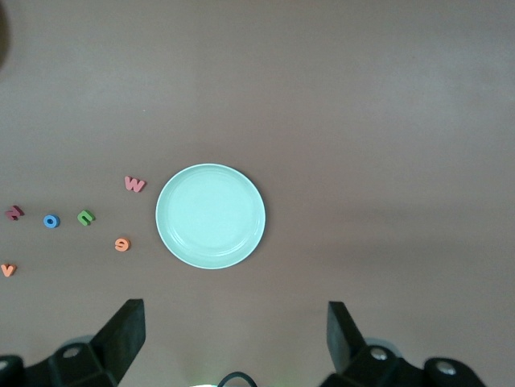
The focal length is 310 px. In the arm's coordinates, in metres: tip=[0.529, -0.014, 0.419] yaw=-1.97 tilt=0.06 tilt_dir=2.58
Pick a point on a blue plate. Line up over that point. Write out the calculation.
Blue plate: at (210, 209)
Going straight down, the gripper lands at: (253, 189)
Gap right in the picture ~ -0.082 m
Gap up in the picture ~ -0.041 m
Picture right, in the arm's axes = (cos(yaw), sin(yaw)) = (cos(-1.97), sin(-1.97)) = (-0.389, -0.921)
Picture up, in the arm's axes = (-sin(yaw), cos(yaw)) = (0.921, -0.389)
Move = gap right * picture right + gap up * picture up = -0.082 * (-0.389, -0.921) + (-0.041) * (0.921, -0.389) = (-0.006, 0.091) m
Goal = tip + move = (0.529, -0.014) + (-0.006, 0.091) = (0.523, 0.077) m
Length of the move = sqrt((-0.006)**2 + 0.091**2) = 0.091 m
Lined up already (within 0.02 m)? 0.091 >= 0.02, so no
